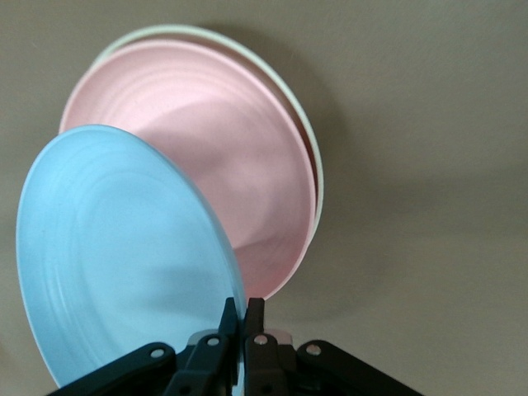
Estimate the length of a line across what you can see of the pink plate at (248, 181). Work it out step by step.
True size: about 17.4 cm
Edges: (106, 58), (310, 238)
Apparent size = sqrt((310 - 106)^2 + (238 - 58)^2) = 272 px
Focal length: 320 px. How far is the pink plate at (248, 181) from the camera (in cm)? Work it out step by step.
Depth = focal length * true size / apparent size = 320 * 17.4 / 272 = 20.5 cm
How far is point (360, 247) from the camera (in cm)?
23.7
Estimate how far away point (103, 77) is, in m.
0.209
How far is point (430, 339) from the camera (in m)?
0.247
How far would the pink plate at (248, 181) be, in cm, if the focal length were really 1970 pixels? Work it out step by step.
Depth = focal length * true size / apparent size = 1970 * 17.4 / 272 = 126.0 cm
